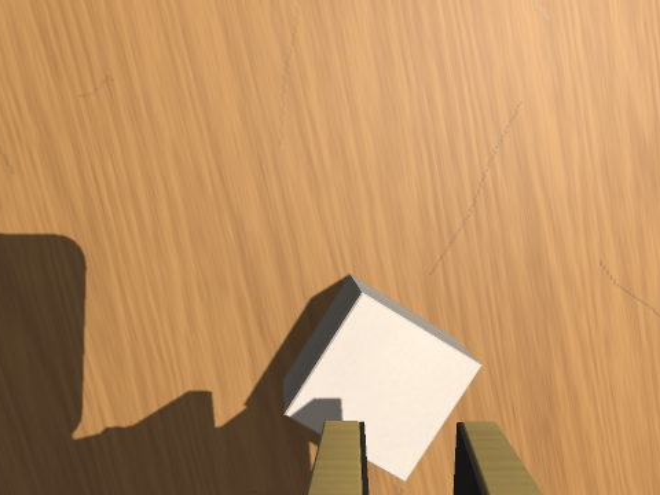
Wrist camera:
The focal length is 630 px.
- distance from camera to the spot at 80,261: 5.9 inches
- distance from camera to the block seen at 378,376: 5.3 inches
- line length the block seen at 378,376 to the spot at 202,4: 3.6 inches
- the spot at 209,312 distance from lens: 6.0 inches
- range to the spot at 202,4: 5.7 inches
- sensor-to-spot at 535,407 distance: 6.5 inches
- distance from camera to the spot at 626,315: 6.4 inches
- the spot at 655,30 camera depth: 6.0 inches
